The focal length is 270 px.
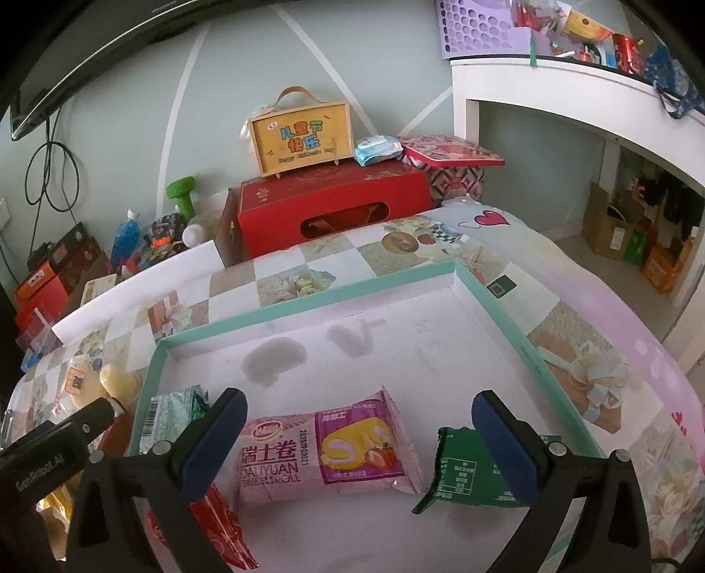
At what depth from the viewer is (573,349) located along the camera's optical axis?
6.28 inches

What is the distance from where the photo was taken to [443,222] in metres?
0.34

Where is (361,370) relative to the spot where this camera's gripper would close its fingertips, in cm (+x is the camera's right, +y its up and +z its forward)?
(0.3, -0.7, 6.6)

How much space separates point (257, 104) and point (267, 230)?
34.5 cm

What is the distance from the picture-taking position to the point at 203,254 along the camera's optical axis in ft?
1.08

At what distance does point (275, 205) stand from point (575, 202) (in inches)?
56.61

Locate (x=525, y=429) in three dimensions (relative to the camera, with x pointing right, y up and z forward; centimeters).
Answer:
(5.5, -3.9, 7.0)

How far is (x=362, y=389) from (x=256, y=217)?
1.044 ft

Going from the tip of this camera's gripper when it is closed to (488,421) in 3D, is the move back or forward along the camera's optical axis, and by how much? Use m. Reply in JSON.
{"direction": "back", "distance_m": 0.043}

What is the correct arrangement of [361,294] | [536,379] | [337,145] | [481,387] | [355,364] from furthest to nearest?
[337,145] → [361,294] → [355,364] → [481,387] → [536,379]

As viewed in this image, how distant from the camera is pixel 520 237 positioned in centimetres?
29.9

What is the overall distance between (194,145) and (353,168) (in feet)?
1.23

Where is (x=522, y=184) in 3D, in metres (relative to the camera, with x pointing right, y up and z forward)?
(0.630, 0.482, 0.808)

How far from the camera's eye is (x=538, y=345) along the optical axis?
0.18 meters

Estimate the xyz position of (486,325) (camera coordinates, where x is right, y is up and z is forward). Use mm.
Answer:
(104, -12, 201)

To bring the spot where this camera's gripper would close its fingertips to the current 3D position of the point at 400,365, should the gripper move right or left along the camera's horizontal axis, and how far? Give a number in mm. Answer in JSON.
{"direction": "right", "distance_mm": 31}

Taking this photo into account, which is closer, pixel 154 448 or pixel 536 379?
pixel 154 448

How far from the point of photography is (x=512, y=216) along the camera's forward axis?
0.35m

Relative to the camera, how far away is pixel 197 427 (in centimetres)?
7.2

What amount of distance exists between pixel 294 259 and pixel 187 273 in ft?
0.55

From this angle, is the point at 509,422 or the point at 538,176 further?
the point at 538,176

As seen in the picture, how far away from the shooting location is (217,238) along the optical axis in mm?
343

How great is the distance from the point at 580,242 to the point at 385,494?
5.413 feet

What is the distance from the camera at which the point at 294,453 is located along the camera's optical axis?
4.71 inches

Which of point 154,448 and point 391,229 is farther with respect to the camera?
point 391,229

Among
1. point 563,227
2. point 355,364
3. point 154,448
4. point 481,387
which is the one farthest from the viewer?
point 563,227

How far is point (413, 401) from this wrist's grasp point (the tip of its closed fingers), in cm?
6.1
